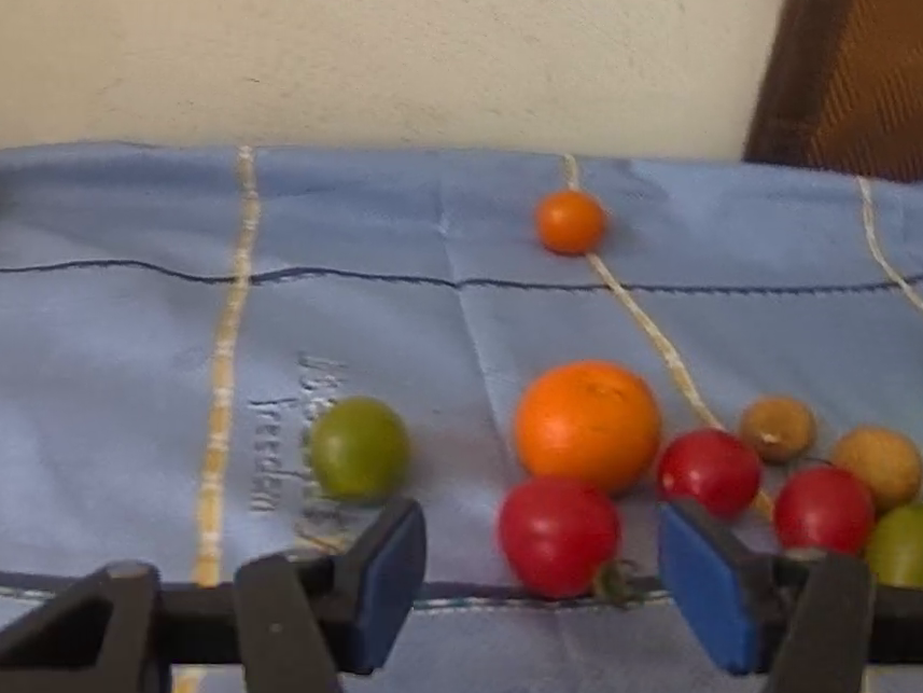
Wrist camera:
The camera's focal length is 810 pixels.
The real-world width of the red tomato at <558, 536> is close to 3cm.
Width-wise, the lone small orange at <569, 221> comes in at 3cm.
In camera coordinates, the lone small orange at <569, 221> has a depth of 37cm.
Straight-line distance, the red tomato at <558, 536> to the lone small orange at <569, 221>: 21cm.
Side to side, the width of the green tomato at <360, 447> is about 3cm.
